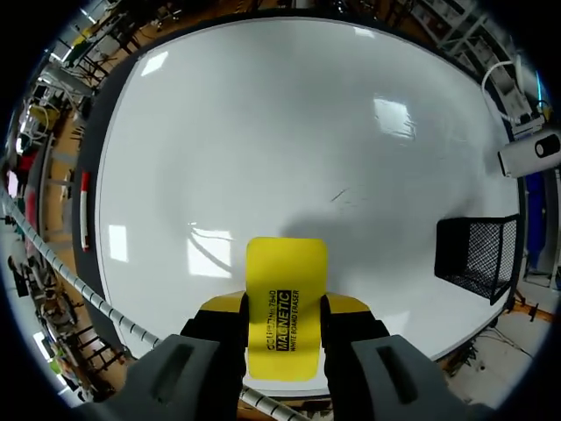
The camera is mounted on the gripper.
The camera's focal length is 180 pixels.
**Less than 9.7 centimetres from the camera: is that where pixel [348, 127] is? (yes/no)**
no

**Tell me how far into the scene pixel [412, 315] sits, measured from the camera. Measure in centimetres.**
16.3

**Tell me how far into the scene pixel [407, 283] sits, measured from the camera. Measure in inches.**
6.5

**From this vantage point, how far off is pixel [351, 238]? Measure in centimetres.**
16.7

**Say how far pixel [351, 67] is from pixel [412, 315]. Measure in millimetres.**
322

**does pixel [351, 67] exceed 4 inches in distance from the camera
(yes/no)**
yes

